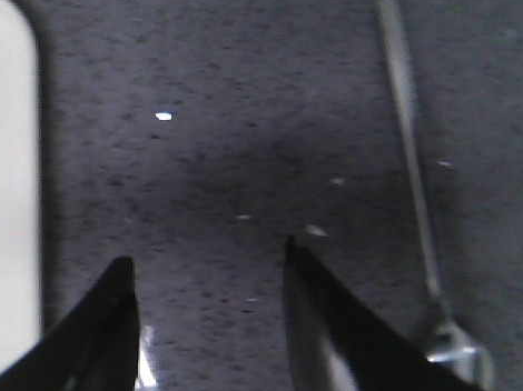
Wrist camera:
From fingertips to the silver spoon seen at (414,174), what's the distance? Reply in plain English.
From the fingertips, the distance to the silver spoon seen at (414,174) comes to 14.3 cm.
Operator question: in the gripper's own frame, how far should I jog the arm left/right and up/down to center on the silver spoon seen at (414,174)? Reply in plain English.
To line the gripper up with the silver spoon seen at (414,174) in its own frame, it should move 8.5 cm right and 2.2 cm down.
